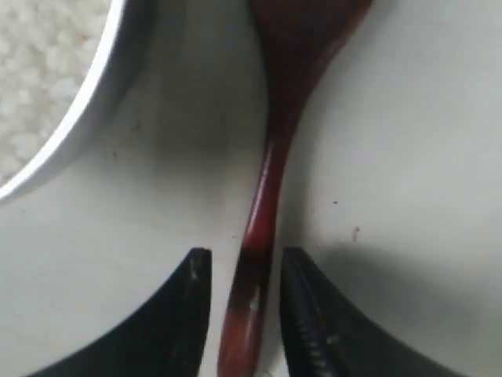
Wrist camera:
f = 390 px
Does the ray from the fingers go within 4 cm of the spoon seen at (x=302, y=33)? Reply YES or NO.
NO
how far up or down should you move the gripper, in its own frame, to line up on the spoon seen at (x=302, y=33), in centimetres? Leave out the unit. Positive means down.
-7.0
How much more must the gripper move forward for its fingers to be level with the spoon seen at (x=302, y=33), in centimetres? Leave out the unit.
2.4
